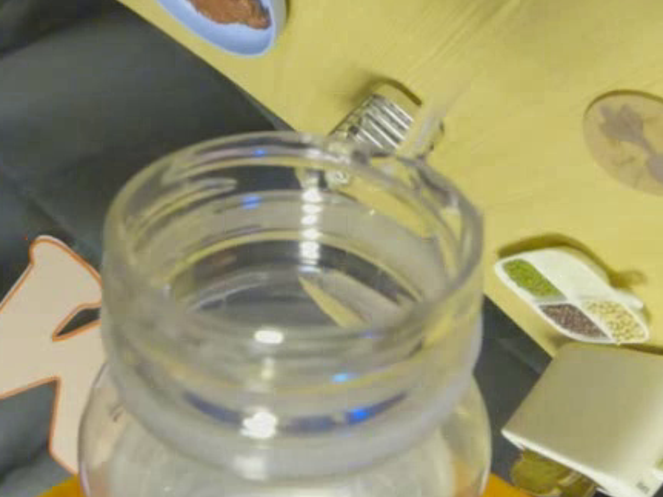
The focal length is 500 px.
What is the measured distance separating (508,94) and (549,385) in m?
0.374

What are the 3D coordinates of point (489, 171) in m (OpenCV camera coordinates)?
(0.140, -0.077, 0.424)

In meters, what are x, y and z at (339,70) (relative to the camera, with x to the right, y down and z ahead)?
(0.010, -0.189, 0.441)

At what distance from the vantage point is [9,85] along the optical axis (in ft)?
2.110

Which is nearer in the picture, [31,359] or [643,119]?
[643,119]

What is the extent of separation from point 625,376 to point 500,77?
14.04 inches

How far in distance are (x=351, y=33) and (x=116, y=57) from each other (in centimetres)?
48.0

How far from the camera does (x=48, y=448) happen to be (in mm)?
636

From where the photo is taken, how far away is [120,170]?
2.259ft

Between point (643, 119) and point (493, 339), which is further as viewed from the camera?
point (493, 339)

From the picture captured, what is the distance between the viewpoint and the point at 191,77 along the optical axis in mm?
709

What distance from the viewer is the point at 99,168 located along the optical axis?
26.88 inches

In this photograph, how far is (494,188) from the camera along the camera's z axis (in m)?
0.444

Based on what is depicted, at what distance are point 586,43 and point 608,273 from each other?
25.9 cm

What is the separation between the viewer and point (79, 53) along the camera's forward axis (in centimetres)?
66.4

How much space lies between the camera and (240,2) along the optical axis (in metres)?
0.393

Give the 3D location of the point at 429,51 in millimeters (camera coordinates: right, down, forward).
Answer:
(74, -164, 338)

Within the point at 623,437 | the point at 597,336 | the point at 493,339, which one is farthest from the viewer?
the point at 493,339

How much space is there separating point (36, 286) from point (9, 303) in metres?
0.055

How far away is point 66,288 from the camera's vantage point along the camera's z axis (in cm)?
66.2

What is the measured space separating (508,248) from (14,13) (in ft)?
2.816

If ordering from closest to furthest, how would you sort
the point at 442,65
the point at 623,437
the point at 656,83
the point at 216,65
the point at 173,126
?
1. the point at 656,83
2. the point at 442,65
3. the point at 623,437
4. the point at 216,65
5. the point at 173,126

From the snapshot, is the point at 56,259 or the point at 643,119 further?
the point at 56,259
